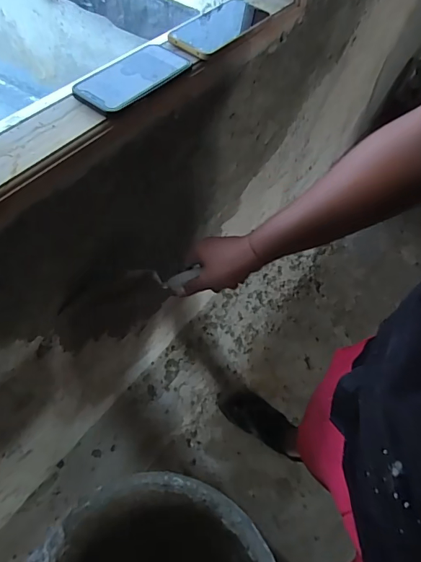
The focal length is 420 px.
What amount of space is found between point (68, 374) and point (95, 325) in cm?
12.5

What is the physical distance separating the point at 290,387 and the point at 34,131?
1.18 m

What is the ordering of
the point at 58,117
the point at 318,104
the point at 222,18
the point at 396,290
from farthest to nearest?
the point at 396,290, the point at 318,104, the point at 222,18, the point at 58,117

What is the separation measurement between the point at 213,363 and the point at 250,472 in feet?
1.04

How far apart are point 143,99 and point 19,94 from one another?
1.70 metres

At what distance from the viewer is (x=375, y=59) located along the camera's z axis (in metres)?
1.29

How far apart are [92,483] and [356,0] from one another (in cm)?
132.7

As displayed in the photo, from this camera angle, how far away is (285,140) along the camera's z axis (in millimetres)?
1032

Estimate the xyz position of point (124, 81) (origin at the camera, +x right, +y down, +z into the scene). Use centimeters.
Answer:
(-10.8, -24.8, 48.0)

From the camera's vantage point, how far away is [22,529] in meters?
1.09

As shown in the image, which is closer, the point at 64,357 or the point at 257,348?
the point at 64,357

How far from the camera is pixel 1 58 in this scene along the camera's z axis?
5.673ft

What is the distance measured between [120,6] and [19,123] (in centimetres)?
82.7

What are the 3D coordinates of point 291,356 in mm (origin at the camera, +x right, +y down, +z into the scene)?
(262, 237, 1447)

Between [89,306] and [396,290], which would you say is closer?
[89,306]

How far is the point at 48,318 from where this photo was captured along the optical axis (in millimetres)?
620

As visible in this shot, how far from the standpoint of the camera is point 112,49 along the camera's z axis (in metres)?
1.27

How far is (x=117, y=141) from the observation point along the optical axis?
1.599 ft

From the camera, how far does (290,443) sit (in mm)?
1228

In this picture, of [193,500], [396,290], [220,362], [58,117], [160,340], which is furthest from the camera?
[396,290]

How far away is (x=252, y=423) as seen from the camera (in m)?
1.26

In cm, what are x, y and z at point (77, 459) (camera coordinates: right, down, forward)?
(-36.4, 46.8, 117.1)

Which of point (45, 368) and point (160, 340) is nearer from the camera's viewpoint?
point (45, 368)
